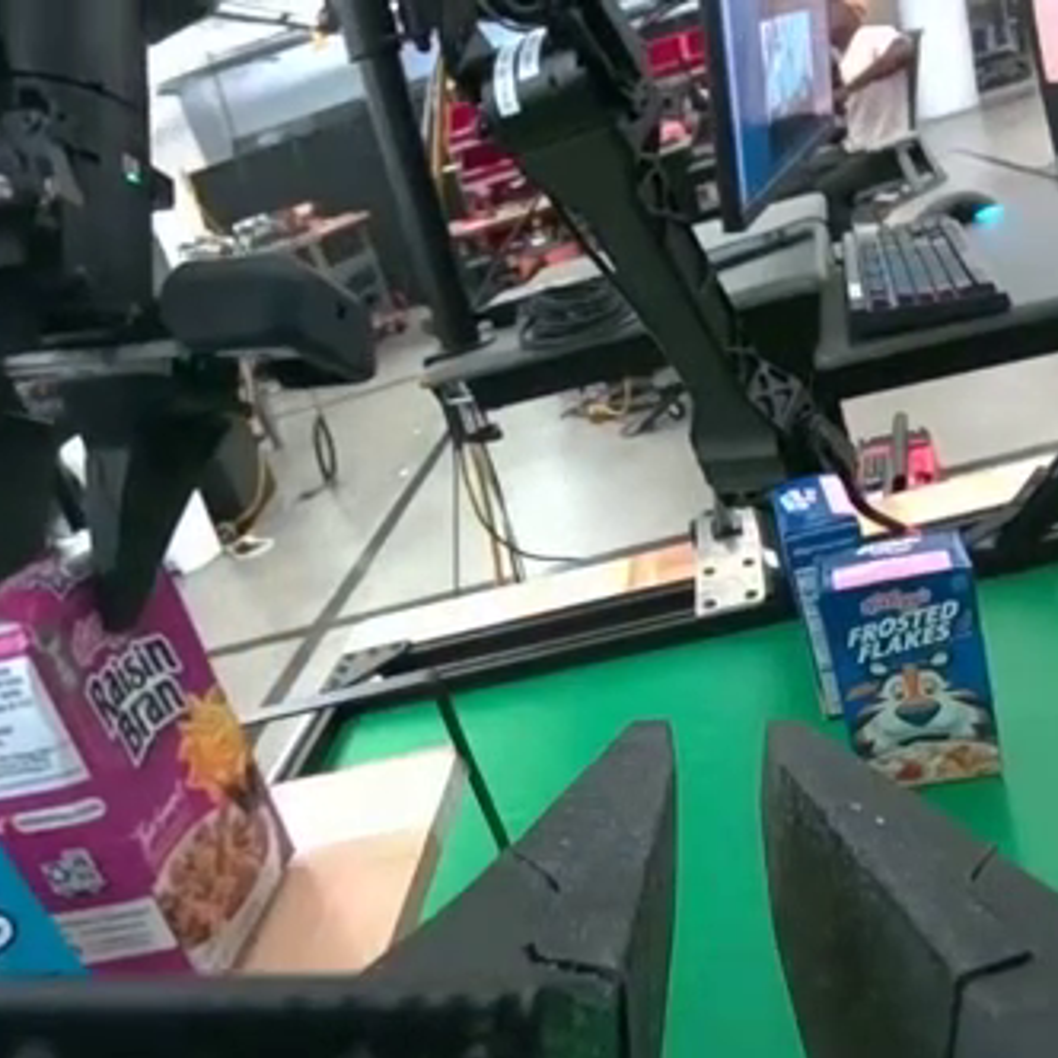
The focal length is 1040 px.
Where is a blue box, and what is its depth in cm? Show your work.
Position in the image: (903, 616)
Edges: (836, 673), (984, 650)
Span in the image = √((984 − 836)² + (673 − 650)²) = 150 px
Real span ≈ 7.0 cm
Distance from the camera = focal length × real span / span in the image = 1040 × 7.0 / 150 = 48.5 cm
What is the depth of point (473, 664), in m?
0.768
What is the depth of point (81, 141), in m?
0.292
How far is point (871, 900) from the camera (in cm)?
7.1
